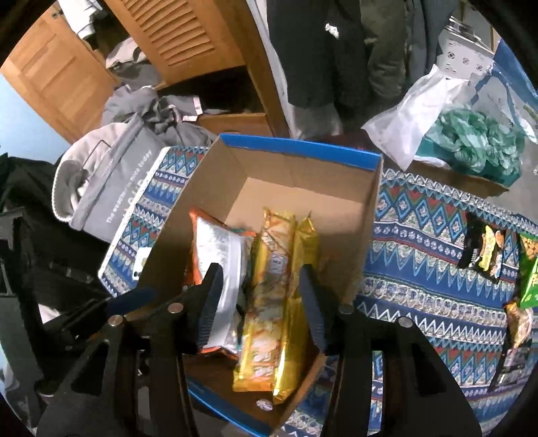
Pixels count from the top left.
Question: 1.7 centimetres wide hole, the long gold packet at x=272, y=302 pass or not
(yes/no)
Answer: no

